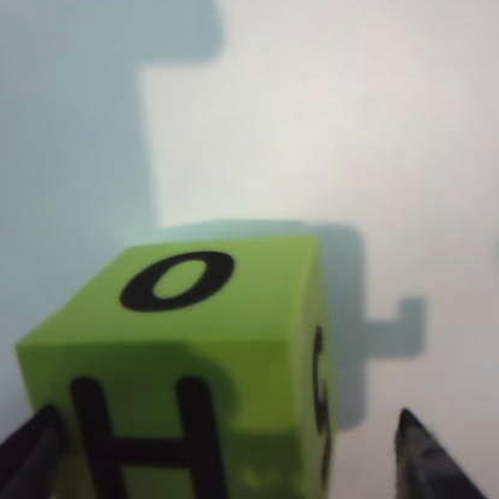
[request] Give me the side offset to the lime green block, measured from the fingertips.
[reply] 7mm left.
